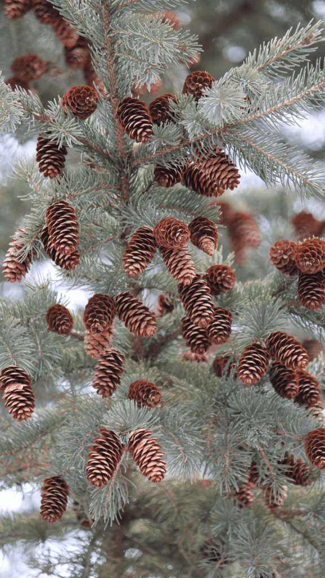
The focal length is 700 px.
distance camera the small pine cone at <103, 458>

approx. 53.0 cm

Estimate the hanging pine cone at <147, 455>'s real width, not how big it looks in the image.

approx. 2.2 cm

Check whether the small pine cone at <103, 458> measures more than 5.5 cm from side to side.

no

Tell me the width of the pine cone at <197, 302> in the real world.

approx. 2.4 cm

Longest side of the hanging pine cone at <147, 455> — how long?

approx. 4.3 cm

Whats the length of the small pine cone at <103, 458>

approx. 4.5 cm

